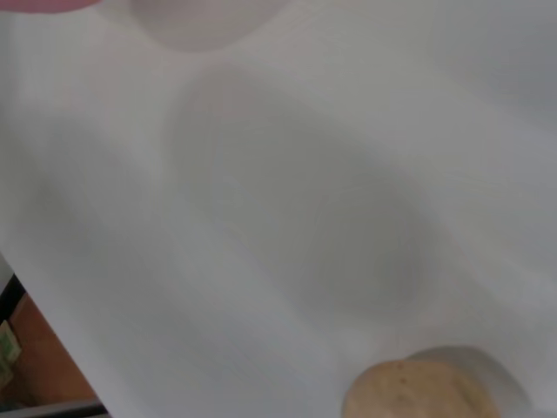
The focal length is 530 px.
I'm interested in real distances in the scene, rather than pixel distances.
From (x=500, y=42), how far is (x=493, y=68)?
1.2 cm

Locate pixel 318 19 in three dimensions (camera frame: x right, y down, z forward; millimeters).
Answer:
(18, -103, 285)

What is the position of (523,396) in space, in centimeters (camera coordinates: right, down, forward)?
(9.4, 7.3, 20.9)

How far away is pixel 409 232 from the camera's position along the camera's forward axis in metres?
0.24

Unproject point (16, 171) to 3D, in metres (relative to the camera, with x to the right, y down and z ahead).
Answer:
(-0.196, -0.029, 0.389)

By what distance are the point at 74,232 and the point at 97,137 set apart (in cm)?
6.5

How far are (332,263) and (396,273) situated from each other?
0.106 feet

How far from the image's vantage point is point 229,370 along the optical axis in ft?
0.90

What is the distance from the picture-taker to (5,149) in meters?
0.40

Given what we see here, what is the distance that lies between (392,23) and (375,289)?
131 millimetres

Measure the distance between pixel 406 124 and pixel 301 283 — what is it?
0.304ft

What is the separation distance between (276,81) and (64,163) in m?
0.17

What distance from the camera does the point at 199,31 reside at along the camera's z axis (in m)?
0.33

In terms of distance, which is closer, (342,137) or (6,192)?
(342,137)

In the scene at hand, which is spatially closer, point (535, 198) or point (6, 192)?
point (535, 198)

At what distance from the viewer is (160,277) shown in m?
0.31

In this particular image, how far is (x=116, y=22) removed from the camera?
0.36m

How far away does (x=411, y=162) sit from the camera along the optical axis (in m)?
0.25

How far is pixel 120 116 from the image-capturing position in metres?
0.35

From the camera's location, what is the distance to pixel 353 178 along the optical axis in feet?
0.85

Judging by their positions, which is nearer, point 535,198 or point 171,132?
point 535,198
